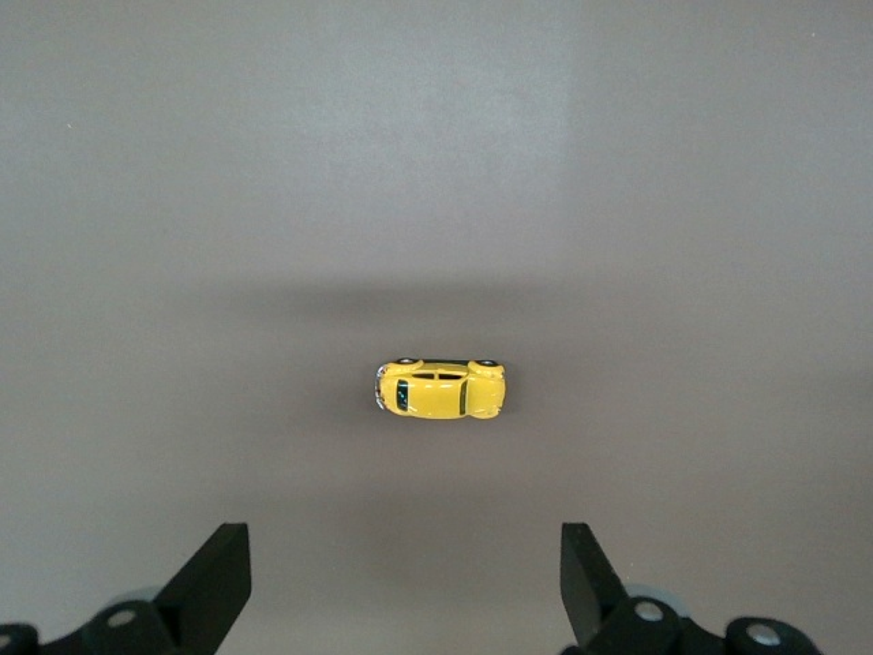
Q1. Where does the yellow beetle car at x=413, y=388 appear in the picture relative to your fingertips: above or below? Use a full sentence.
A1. In the picture, the yellow beetle car at x=413, y=388 is above the fingertips.

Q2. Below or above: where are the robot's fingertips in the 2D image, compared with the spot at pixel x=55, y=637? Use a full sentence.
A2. The robot's fingertips appear above the spot at pixel x=55, y=637 in the 2D image.

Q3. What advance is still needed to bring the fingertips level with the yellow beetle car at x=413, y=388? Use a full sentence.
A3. Along the tool axis, the yellow beetle car at x=413, y=388 sits beyond the tool tip by 26.0 cm.

